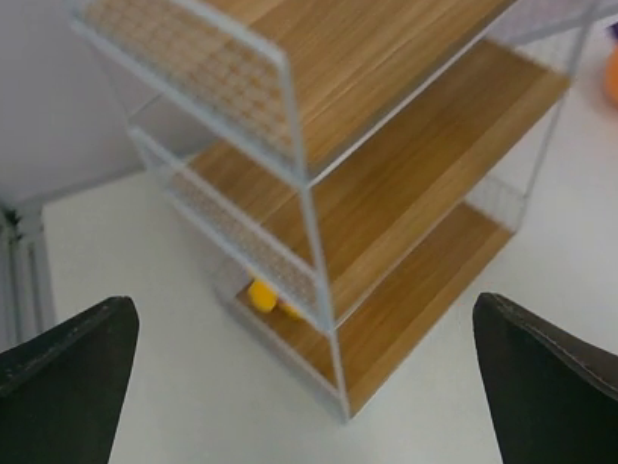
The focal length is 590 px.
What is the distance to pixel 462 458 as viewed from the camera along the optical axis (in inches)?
22.81

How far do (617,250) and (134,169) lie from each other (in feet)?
2.048

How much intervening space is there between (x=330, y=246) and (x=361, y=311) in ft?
0.791

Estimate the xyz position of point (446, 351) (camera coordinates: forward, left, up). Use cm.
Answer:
(63.8, -14.7, -12.8)

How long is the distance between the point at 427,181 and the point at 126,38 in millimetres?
241

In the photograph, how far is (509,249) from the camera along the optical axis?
694 millimetres

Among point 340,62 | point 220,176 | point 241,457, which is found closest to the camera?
point 340,62

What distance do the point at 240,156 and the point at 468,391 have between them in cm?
34.1

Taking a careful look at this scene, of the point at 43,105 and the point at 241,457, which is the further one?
the point at 43,105

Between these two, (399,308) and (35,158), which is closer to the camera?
(399,308)

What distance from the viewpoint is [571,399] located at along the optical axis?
0.095 metres

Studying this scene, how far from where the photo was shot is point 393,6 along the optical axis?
31.4cm

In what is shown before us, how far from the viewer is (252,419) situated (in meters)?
0.620

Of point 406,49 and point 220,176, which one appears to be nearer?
point 406,49

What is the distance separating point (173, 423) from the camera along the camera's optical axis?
2.053 feet

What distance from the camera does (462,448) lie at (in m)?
0.585

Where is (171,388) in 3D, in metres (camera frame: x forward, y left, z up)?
(0.646, 0.151, -0.172)

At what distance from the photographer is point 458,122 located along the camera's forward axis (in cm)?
48.0

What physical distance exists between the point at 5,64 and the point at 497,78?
1.694 ft

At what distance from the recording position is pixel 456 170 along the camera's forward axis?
455mm

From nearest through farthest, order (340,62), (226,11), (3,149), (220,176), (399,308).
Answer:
(340,62)
(226,11)
(220,176)
(399,308)
(3,149)

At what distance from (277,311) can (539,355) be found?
0.569 metres

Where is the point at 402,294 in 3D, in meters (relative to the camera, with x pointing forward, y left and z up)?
(0.665, -0.104, -0.070)
